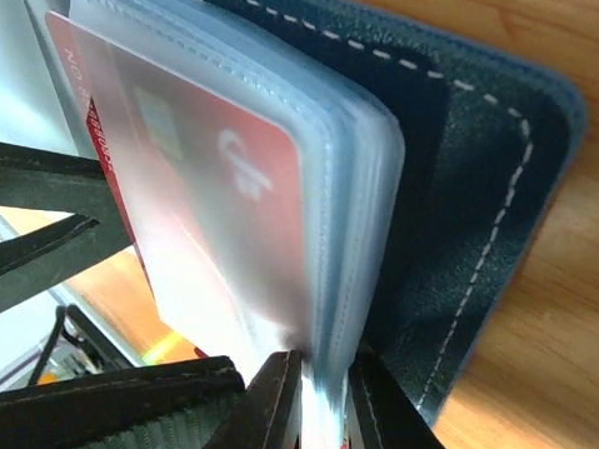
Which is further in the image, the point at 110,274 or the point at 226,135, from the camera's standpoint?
the point at 110,274

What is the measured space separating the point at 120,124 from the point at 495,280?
0.07m

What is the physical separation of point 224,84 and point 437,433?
3.22 inches

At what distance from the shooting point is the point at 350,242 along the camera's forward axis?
2.64 inches

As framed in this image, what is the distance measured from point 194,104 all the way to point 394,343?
5.1 cm

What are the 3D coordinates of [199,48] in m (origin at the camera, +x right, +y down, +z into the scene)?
(-0.013, -0.023, 0.064)

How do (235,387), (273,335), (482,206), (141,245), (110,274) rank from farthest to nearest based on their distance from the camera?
(110,274) > (141,245) > (273,335) > (235,387) > (482,206)

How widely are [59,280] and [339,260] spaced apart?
8.3 centimetres

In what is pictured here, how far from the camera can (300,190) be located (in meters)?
0.07

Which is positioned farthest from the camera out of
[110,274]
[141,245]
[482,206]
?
[110,274]

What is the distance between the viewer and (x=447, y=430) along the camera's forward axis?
0.321ft

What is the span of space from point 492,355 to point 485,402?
0.53 inches

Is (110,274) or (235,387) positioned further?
(110,274)

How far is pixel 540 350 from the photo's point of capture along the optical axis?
6.5 cm

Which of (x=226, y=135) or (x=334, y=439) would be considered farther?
(x=334, y=439)

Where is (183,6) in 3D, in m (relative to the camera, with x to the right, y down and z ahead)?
(-0.016, -0.030, 0.066)

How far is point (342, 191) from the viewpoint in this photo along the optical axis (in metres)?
0.06

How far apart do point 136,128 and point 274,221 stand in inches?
1.29

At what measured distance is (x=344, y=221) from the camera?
0.212ft

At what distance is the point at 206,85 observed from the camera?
66 mm

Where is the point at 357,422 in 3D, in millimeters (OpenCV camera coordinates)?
(9, 30, 76)

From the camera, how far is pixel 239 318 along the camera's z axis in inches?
4.12

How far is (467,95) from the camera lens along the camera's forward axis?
4.9 cm
